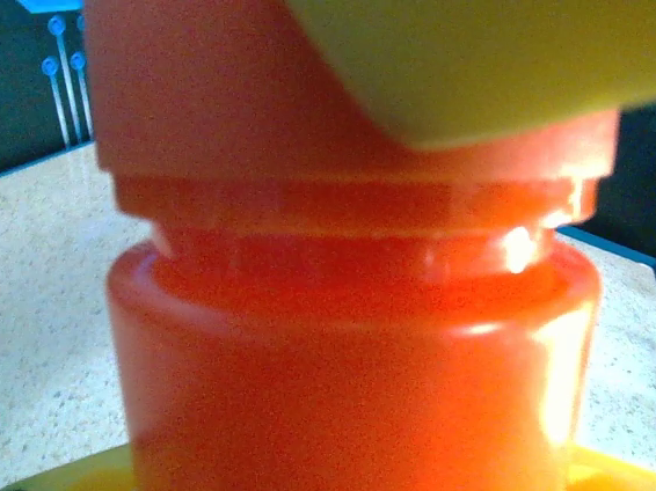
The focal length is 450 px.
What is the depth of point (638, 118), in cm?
55.0
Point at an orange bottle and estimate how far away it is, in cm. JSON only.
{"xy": [352, 313], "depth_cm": 4.4}
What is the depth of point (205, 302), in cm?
4.7
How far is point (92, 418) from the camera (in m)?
0.289
